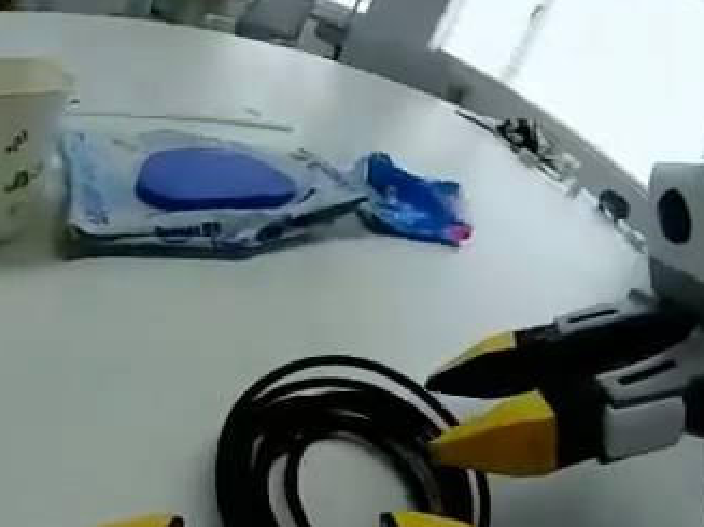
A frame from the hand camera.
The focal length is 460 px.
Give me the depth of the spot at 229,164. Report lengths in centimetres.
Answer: Maybe 30.0 centimeters.
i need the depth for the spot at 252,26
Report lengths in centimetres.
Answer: Around 272.4 centimeters.
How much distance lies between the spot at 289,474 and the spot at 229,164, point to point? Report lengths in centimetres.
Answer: About 21.9 centimeters apart.
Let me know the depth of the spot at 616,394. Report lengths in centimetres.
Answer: 13.3 centimeters.
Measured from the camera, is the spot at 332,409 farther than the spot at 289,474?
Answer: yes
